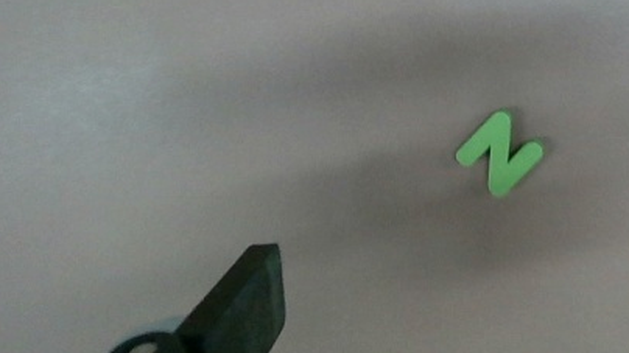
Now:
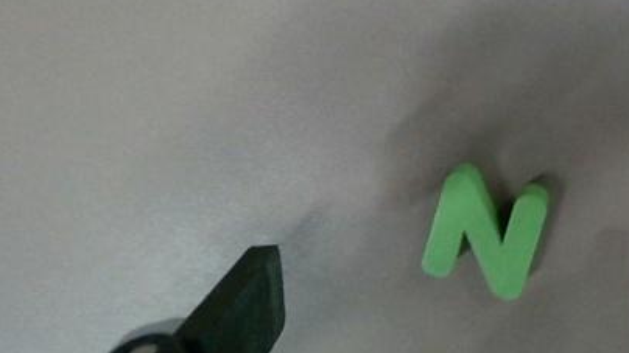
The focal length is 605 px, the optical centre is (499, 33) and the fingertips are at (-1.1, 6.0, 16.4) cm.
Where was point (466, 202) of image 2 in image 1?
[499, 131]
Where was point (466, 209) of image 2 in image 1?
[497, 134]
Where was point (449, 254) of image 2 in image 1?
[474, 154]
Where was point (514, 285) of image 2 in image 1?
[503, 187]
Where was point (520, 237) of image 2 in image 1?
[521, 162]
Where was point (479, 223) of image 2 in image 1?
[500, 145]
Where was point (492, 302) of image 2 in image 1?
[483, 194]
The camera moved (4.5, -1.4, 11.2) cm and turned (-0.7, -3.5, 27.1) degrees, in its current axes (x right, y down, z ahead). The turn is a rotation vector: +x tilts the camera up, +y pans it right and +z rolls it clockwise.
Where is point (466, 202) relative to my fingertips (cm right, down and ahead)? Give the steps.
In image 1: (499, 131)
Lens distortion: small
With the camera's turn undone = (499, 131) rotated by (0.7, 3.5, -27.1) degrees = (578, 105)
Disparity in x = 578 - 466 = 112 px
Pixels from centre = 578 - 499 = 79 px
Depth = (focal length * move right - pixels from centre * move ahead) / disparity = (605 * 4.5 - 79 * 11.2) / 112 = (2722.5 - 884.8) / 112 = 1837.7 / 112 = 16.4 cm
Right of the camera = (x - centre x) * depth / focal length = (466 - 499) * 16.4 / 605 = -0.9 cm
Down from the camera = (y - centre y) * depth / focal length = (202 - 33) * 16.4 / 605 = 4.6 cm
From the fingertips = (right, down, depth) - fingertips = (-0.9, 4.6, 16.4) - (-1.1, 6.0, 16.4) = (0.2, -1.4, 0.0) cm
Between the fingers? maybe
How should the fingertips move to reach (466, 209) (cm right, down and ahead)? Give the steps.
In image 1: (497, 134)
Lens distortion: small
With the camera's turn undone = (497, 134) rotated by (0.7, 3.5, -27.1) degrees = (577, 108)
Disparity in x = 577 - 466 = 111 px
Pixels from centre = 577 - 499 = 78 px
Depth = (focal length * move right - pixels from centre * move ahead) / disparity = (605 * 4.5 - 78 * 11.2) / 111 = (2722.5 - 873.6) / 111 = 1848.9 / 111 = 16.7 cm
Right of the camera = (x - centre x) * depth / focal length = (466 - 499) * 16.7 / 605 = -0.9 cm
Down from the camera = (y - centre y) * depth / focal length = (209 - 33) * 16.7 / 605 = 4.9 cm
From the fingertips = (right, down, depth) - fingertips = (-0.9, 4.9, 16.7) - (-1.1, 6.0, 16.4) = (0.2, -1.1, 0.3) cm
Between the fingers? maybe
